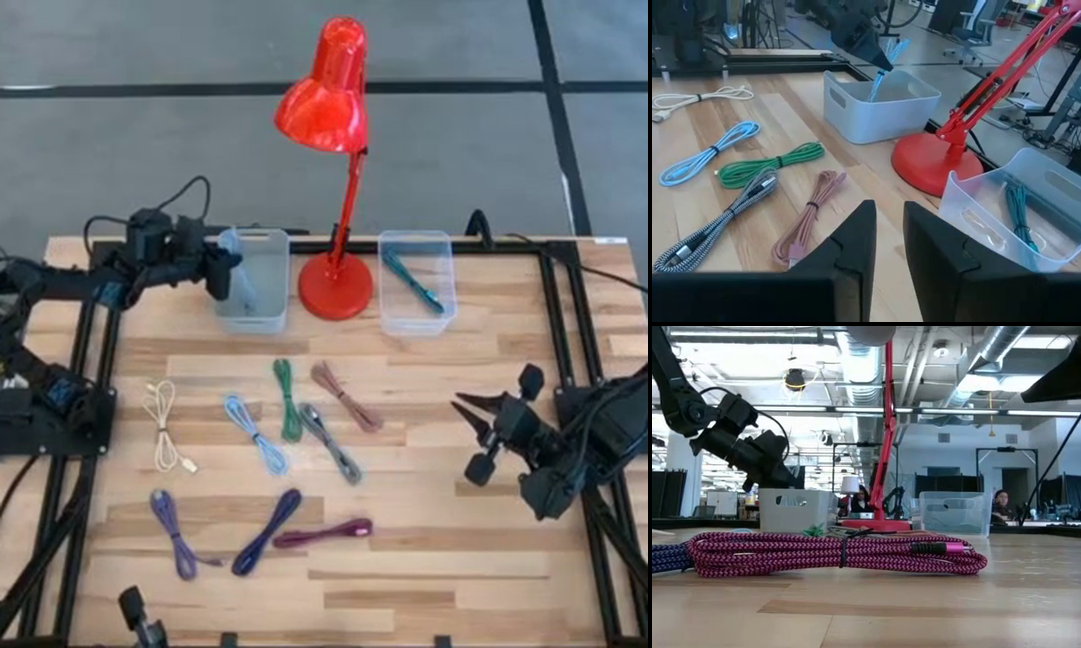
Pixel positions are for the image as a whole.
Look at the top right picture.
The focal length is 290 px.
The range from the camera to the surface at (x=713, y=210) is 0.326 meters.
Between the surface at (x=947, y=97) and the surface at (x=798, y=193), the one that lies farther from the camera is the surface at (x=947, y=97).
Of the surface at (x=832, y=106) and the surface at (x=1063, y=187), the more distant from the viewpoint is the surface at (x=832, y=106).
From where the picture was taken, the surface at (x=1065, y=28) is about 0.370 meters away.
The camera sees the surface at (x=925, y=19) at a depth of 5.903 meters.
